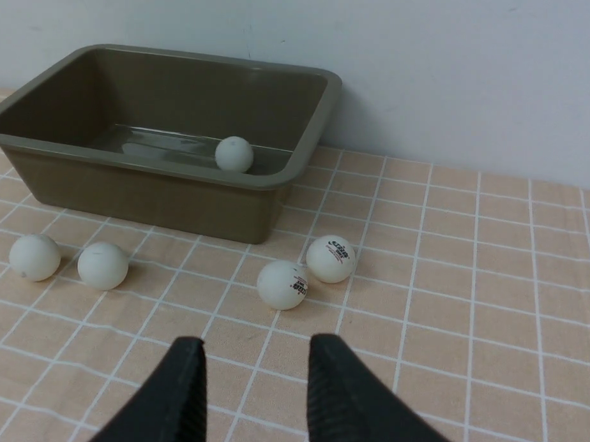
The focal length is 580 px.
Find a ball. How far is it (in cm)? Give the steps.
Pixel: (329, 256)
Edge pixels: (314, 241), (348, 276)
Size in pixels = sqrt((348 - 314)^2 + (276 - 241)^2) = 49 px
True size: about 3.9 cm
Distance = focal length * true size / size in pixels = 580 * 3.9 / 49 = 46.2 cm
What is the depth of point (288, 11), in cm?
59.7
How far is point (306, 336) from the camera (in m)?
0.443
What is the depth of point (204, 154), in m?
0.657
